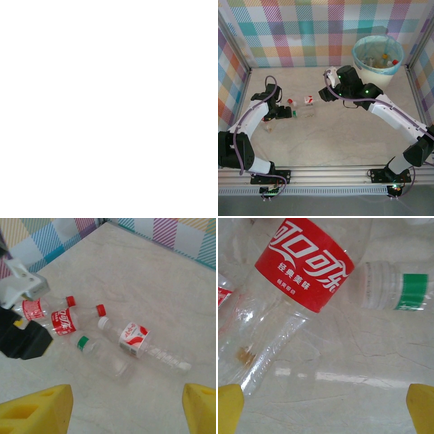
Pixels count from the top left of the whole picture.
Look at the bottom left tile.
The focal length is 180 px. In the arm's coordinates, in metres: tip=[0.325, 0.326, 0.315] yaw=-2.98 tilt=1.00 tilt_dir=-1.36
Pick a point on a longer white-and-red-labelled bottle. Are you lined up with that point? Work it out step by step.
Longer white-and-red-labelled bottle: at (135, 338)
Spot straight below the gripper: (138, 421)
Offset right in the image ≈ 0.003 m
Offset up in the image ≈ 0.149 m
Image right, in the arm's axes = (cos(yaw), sin(yaw)) = (cos(-2.98), sin(-2.98)) = (-0.987, -0.161)
Image up, in the arm's axes = (-sin(yaw), cos(yaw)) = (0.161, -0.987)
Move = offset right × image right + offset up × image up = 0.003 × (-0.987, -0.161) + 0.149 × (0.161, -0.987) = (0.021, -0.148) m
Goal = tip + move = (0.325, 0.326) + (0.021, -0.148) = (0.346, 0.178) m
Distance to move = √(0.021² + (-0.148)²) = 0.149 m
Lined up (within 0.02 m)? 0.149 ≥ 0.02, so no
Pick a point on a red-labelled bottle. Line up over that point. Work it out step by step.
Red-labelled bottle: at (31, 310)
Spot straight below the gripper: (138, 421)
Offset right in the image ≈ -0.257 m
Offset up in the image ≈ 0.250 m
Image right, in the arm's axes = (cos(yaw), sin(yaw)) = (cos(-2.98), sin(-2.98)) = (-0.987, -0.161)
Image up, in the arm's axes = (-sin(yaw), cos(yaw)) = (0.161, -0.987)
Move = offset right × image right + offset up × image up = -0.257 × (-0.987, -0.161) + 0.250 × (0.161, -0.987) = (0.294, -0.205) m
Goal = tip + move = (0.325, 0.326) + (0.294, -0.205) = (0.619, 0.121) m
Distance to move = √(0.294² + (-0.205)²) = 0.358 m
Lined up before the move (within 0.02 m)? 0.358 ≥ 0.02, so no
